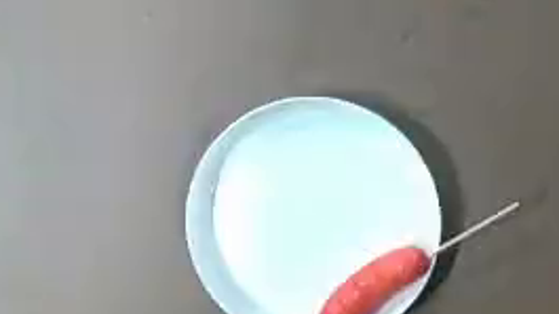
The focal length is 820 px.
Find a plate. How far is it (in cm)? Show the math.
Pixel: (311, 186)
Opposite edges: (211, 294), (398, 129)
Span in the image = sqrt((398 - 211)^2 + (294 - 129)^2) = 249 px
Real span: about 18.1 cm
Depth = focal length * real span / span in the image = 820 * 18.1 / 249 = 59.6 cm
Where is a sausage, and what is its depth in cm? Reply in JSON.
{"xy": [387, 275], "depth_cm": 57.6}
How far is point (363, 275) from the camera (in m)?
0.581
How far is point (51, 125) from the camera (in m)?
0.601
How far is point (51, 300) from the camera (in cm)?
61.7
